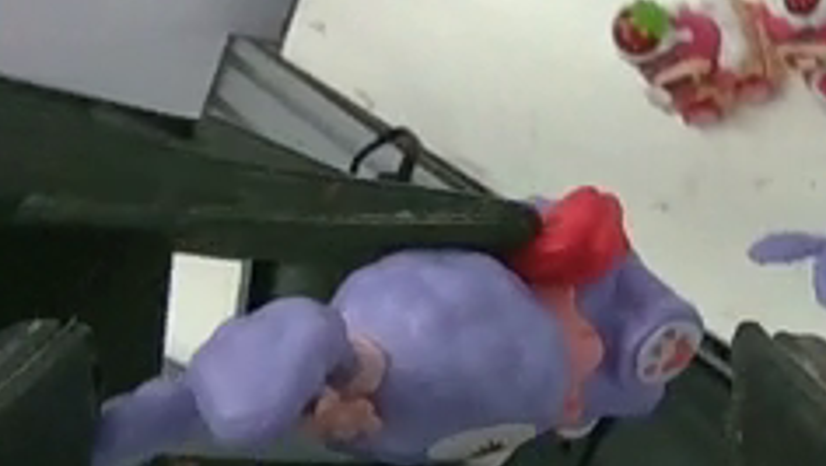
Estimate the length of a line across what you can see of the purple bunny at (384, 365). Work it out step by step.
True size ≈ 2.5 cm
Endpoints: (354, 275), (418, 464)
Size in pixels = √((418 - 354)² + (464 - 275)²) = 200 px
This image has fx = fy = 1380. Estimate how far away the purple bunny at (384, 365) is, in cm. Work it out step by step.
Depth = focal length × true size / size in pixels = 1380 × 2.5 / 200 = 17.2 cm
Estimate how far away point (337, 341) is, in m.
0.154
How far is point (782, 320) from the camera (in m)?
0.546
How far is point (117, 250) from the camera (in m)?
0.226
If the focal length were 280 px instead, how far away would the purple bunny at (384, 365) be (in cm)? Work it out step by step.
Depth = focal length × true size / size in pixels = 280 × 2.5 / 200 = 3.5 cm
